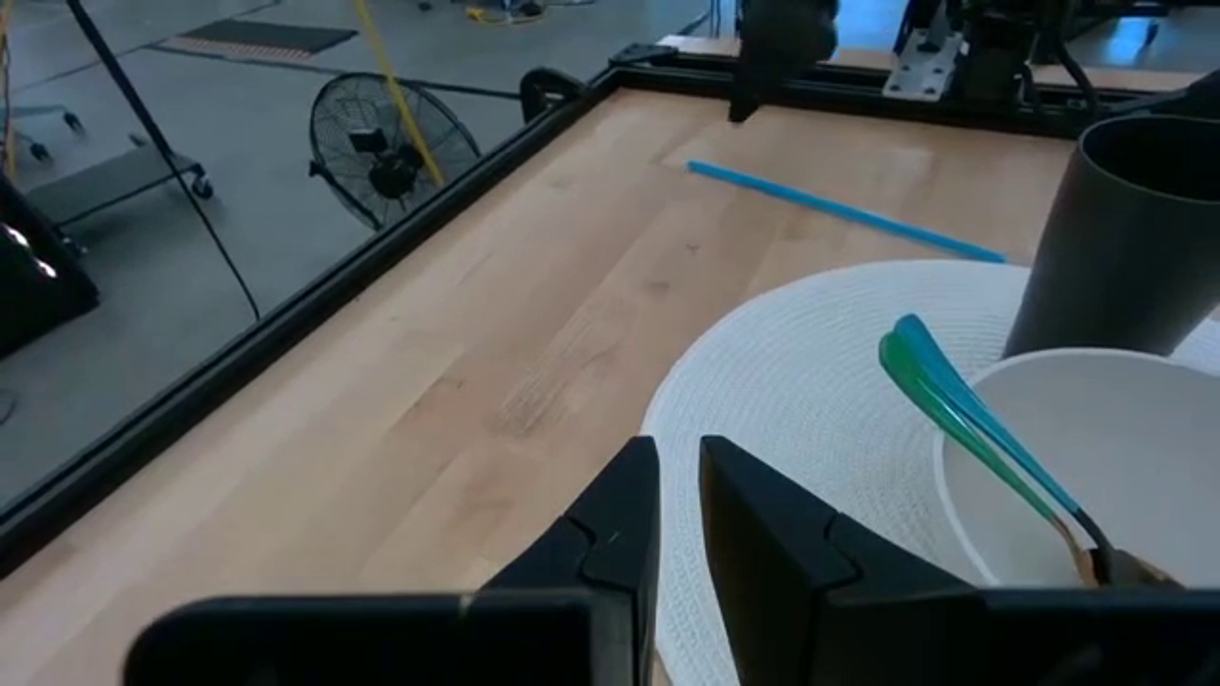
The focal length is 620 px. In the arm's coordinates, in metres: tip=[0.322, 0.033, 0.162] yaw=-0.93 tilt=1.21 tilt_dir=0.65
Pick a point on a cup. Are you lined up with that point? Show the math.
Cup: at (1125, 277)
Going straight down, the gripper lands: below the picture
Gap right in the picture ≈ 0.193 m
Gap up in the picture ≈ 0.135 m
Picture right, in the arm's axes = (cos(yaw), sin(yaw)) = (cos(-0.93), sin(-0.93)) = (0.598, -0.802)
Picture up, in the arm's axes = (-sin(yaw), cos(yaw)) = (0.802, 0.598)
Move = gap right × picture right + gap up × picture up = 0.193 × (0.598, -0.802) + 0.135 × (0.802, 0.598) = (0.224, -0.074) m
Goal = tip + move = (0.322, 0.033) + (0.224, -0.074) = (0.546, -0.041) m
Distance to move = √(0.224² + (-0.074)²) = 0.236 m
Lined up (within 0.02 m)? 0.236 ≥ 0.02, so no
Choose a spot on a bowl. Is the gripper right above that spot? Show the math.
Bowl: at (1112, 410)
Going straight down, the gripper lands: below the picture
Gap right in the picture ≈ 0.188 m
Gap up in the picture ≈ 0.101 m
Picture right, in the arm's axes = (cos(yaw), sin(yaw)) = (cos(-0.93), sin(-0.93)) = (0.598, -0.802)
Picture up, in the arm's axes = (-sin(yaw), cos(yaw)) = (0.802, 0.598)
Move = gap right × picture right + gap up × picture up = 0.188 × (0.598, -0.802) + 0.101 × (0.802, 0.598) = (0.193, -0.090) m
Goal = tip + move = (0.322, 0.033) + (0.193, -0.090) = (0.515, -0.057) m
Distance to move = √(0.193² + (-0.090)²) = 0.213 m
Lined up (within 0.02 m)? 0.213 ≥ 0.02, so no
